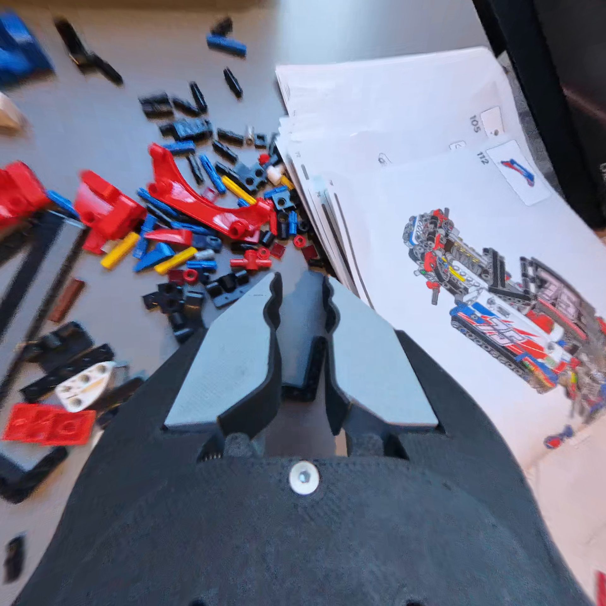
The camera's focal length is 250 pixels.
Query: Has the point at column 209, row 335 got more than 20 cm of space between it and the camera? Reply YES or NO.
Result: NO
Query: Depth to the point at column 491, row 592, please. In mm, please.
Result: about 37 mm
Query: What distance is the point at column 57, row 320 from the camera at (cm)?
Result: about 12.7 cm
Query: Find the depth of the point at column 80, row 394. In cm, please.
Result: about 12.3 cm
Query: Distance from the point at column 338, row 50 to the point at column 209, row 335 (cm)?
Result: about 22.3 cm
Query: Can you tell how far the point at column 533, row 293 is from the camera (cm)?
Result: about 16.1 cm
